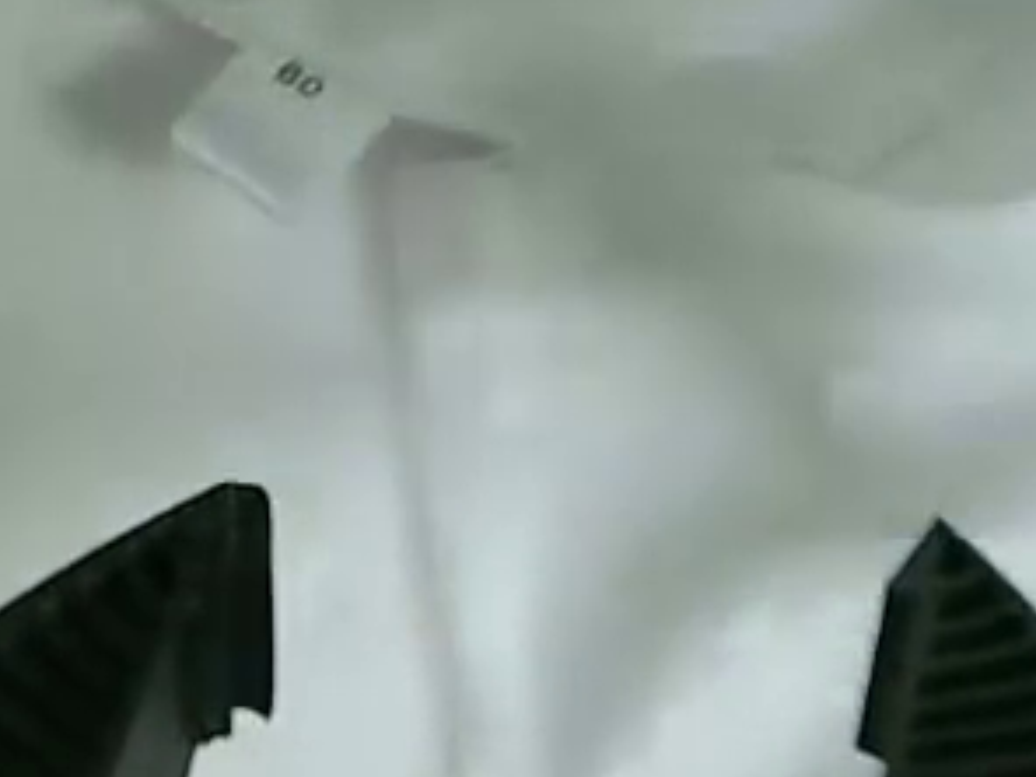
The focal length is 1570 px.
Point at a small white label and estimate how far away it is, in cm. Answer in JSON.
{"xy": [281, 127], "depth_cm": 15.1}
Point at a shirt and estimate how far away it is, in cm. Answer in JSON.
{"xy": [887, 173], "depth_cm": 16.0}
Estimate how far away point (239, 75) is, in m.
0.151
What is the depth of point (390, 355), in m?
0.154
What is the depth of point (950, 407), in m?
0.163
